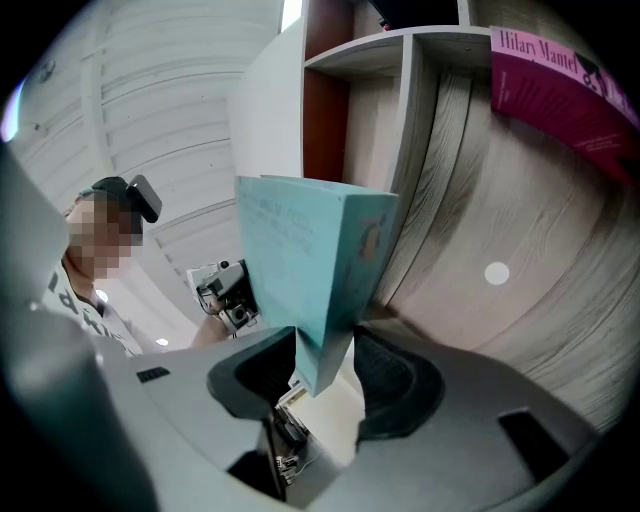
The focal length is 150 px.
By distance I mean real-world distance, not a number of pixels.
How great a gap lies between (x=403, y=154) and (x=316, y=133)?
21.8cm

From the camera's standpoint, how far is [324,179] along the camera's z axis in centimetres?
36.7

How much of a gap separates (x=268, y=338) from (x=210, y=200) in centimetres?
193.7

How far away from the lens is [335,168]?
1.213ft

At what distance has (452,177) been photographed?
0.662ft

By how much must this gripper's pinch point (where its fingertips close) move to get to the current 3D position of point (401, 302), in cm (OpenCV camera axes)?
(24.0, 9.3, 30.7)

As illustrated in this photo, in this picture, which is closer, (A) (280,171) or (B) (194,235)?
(A) (280,171)

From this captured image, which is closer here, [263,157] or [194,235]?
[263,157]

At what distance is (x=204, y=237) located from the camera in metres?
1.566

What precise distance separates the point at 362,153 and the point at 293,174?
1.156ft

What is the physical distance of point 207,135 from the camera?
1052mm

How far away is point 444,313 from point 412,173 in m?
0.343

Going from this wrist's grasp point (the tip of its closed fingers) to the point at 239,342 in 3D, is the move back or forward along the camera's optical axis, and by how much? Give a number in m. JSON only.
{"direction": "back", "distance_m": 0.042}

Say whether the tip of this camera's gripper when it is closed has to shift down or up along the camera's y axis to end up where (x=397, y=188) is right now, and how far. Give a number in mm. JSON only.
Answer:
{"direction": "up", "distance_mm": 149}

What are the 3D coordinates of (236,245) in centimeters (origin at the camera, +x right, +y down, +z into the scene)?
(-122.7, -11.9, 193.3)

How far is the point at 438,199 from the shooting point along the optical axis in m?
0.231

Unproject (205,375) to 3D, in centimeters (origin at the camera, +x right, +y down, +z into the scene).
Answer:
(-4.3, 4.4, 3.7)

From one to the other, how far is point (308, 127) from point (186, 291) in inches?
94.94

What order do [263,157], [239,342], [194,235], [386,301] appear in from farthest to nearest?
[194,235]
[263,157]
[386,301]
[239,342]

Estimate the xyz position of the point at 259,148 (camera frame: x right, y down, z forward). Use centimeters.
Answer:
(-37.9, -61.9, 73.8)

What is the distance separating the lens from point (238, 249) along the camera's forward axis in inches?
78.09

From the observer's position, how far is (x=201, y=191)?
1.294 meters

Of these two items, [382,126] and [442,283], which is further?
[442,283]

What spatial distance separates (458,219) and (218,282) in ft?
1.419

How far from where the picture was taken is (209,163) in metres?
1.220

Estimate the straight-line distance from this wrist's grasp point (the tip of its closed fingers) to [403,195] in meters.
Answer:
0.237

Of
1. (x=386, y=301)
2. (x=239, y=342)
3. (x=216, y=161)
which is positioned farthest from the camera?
(x=216, y=161)
